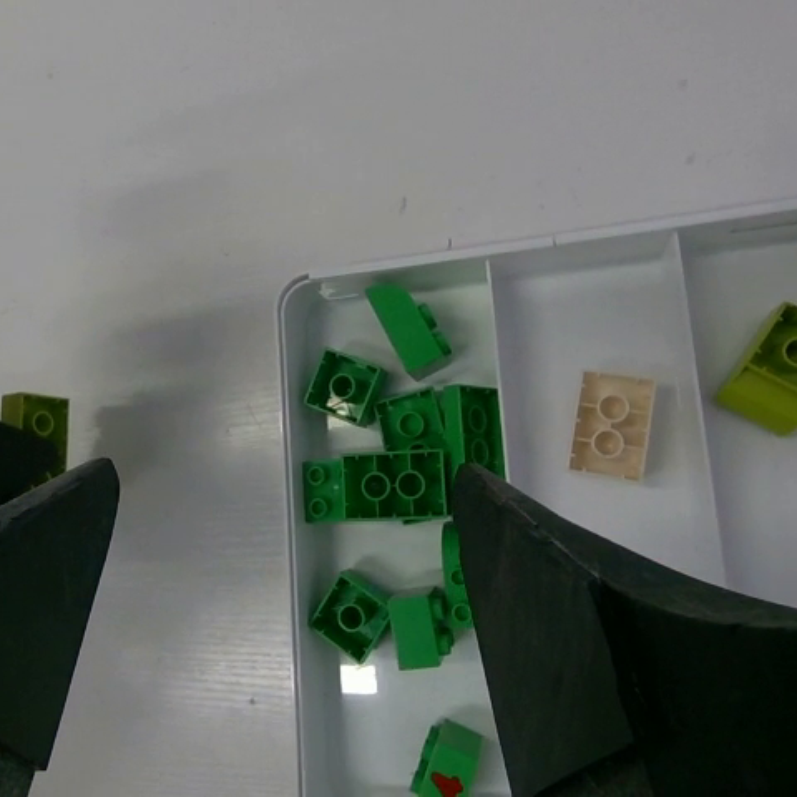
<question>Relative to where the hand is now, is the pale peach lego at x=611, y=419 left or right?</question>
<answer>right</answer>
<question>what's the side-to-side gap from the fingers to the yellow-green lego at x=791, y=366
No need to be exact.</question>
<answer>207mm right</answer>
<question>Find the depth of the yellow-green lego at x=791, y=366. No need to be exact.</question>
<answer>269mm</answer>
